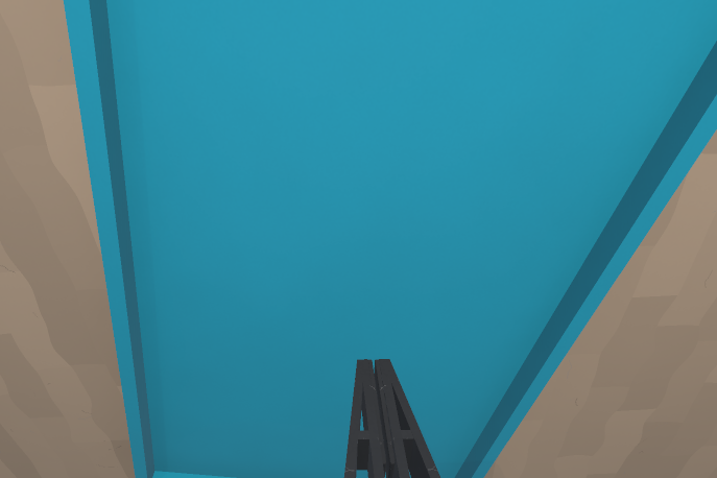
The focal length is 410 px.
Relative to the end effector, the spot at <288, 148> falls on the left.
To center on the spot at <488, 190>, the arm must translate right.
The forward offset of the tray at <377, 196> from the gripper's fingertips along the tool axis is 2.6 cm.
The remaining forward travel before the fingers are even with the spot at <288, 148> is 2.6 cm.
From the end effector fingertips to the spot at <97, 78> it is 9.9 cm.
